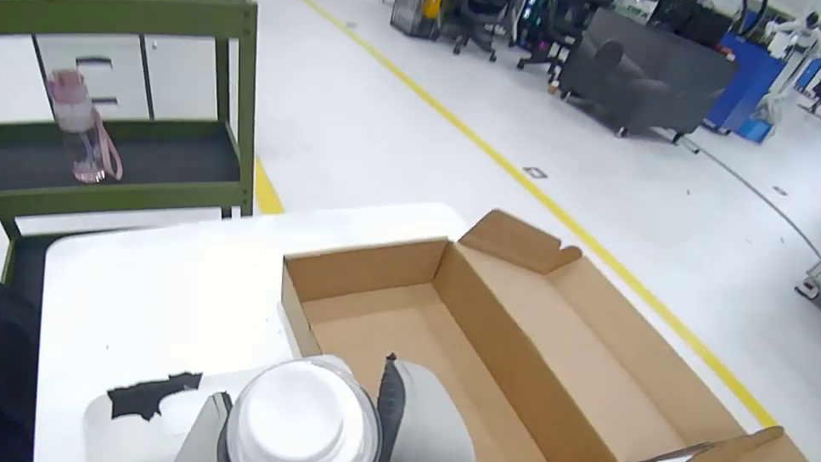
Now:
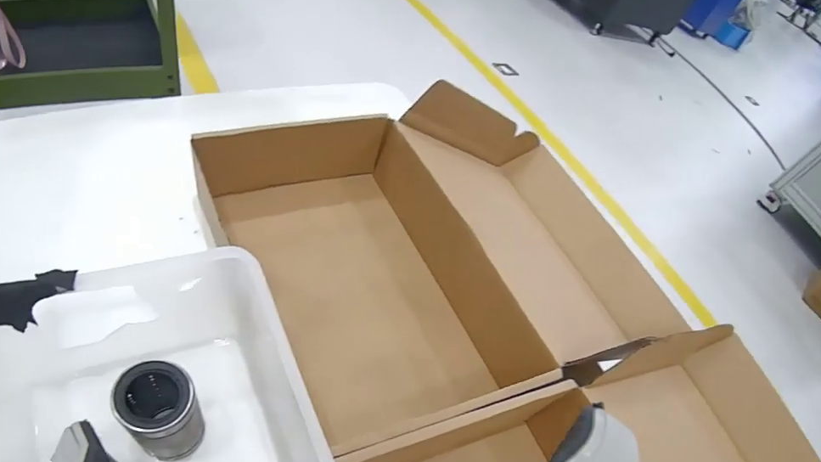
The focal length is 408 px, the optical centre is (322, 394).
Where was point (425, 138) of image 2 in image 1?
[480, 255]
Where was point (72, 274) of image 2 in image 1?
[198, 376]
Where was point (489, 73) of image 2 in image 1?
[521, 178]
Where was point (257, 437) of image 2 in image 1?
out of view
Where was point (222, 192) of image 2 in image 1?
[305, 299]
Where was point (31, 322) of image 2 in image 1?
[157, 412]
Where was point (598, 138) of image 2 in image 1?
[628, 231]
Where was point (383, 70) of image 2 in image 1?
[423, 176]
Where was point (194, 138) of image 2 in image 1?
[286, 258]
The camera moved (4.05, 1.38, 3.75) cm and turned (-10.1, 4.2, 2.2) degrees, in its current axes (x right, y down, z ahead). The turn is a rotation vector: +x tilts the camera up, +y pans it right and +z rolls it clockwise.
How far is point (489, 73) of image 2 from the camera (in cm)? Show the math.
Match in image 1: (521, 178)
Lens distortion: too large to triangulate
Depth by eye ≈ 178.4 cm
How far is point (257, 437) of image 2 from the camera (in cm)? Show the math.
Match in image 1: out of view, so can't triangulate
Depth by eye ≈ 32.4 cm
